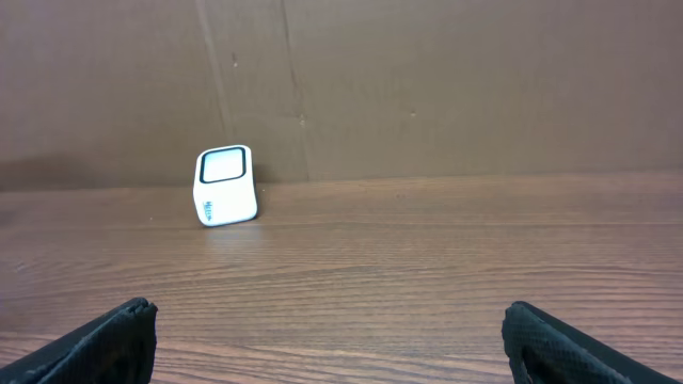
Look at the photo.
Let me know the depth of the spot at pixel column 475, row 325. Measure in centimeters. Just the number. 31.5
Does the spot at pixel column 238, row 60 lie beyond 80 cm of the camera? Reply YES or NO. NO
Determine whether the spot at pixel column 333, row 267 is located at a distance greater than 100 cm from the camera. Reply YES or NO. NO
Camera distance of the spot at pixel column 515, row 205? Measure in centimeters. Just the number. 50.1
